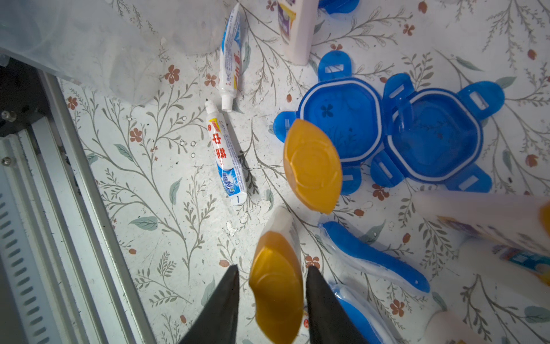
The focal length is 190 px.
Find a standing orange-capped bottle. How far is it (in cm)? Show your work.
Pixel: (277, 292)
Endpoints: (249, 278), (301, 273)
Size in pixels = sqrt((301 - 249)**2 + (278 - 273)**2) = 52 px
Actual size ~ 2.3 cm
Depth = focal length * actual size / size in pixels = 190 * 2.3 / 52 = 8.4 cm
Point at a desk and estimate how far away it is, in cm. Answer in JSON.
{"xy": [166, 226], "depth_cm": 21.3}
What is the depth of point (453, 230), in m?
0.186
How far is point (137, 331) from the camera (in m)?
0.208
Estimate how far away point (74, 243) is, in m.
0.220
